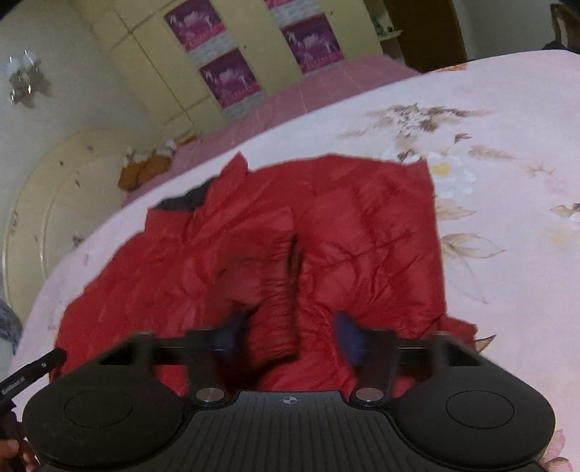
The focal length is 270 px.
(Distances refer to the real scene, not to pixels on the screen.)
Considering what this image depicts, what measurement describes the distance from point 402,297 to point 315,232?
81mm

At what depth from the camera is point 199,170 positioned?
1.470 feet

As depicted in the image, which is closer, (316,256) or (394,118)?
(316,256)

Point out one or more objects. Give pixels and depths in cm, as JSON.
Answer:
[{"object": "sleeve", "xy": [268, 287], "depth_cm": 13.2}, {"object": "jacket", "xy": [363, 232], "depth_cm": 17.4}]

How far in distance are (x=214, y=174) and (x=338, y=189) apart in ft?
0.85

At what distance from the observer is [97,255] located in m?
0.44

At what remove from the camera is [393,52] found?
1956 millimetres

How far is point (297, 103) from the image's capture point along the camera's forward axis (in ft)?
4.08

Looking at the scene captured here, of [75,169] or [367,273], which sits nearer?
[367,273]

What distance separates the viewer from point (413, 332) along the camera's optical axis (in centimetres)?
12.4

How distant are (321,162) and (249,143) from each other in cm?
20.9

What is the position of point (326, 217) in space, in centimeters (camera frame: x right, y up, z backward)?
(2.5, 2.4, -19.9)

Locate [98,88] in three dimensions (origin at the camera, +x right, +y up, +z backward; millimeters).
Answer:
(-1438, 1199, -1324)

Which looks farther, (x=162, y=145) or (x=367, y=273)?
(x=162, y=145)

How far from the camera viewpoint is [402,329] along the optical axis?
0.418 feet

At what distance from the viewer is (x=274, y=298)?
128 mm

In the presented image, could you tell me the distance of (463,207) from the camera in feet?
0.58

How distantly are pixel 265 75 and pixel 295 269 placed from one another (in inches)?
87.33
